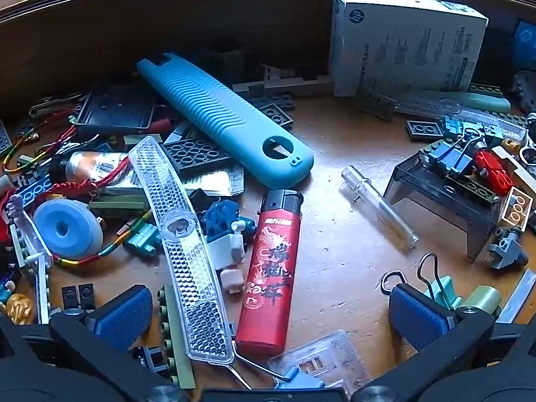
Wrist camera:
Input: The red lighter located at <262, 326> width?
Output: 0.019 meters
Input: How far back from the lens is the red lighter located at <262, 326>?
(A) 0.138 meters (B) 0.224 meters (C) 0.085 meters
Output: A
